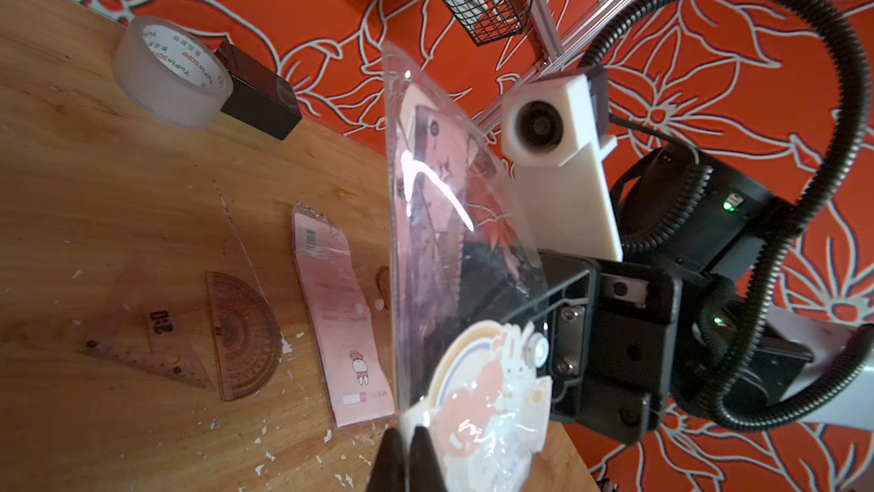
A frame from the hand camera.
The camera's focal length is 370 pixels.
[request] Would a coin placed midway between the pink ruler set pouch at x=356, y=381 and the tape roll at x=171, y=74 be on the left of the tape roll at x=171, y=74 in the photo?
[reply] no
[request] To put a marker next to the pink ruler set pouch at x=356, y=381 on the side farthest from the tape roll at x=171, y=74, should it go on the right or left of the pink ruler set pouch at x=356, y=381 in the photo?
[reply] right
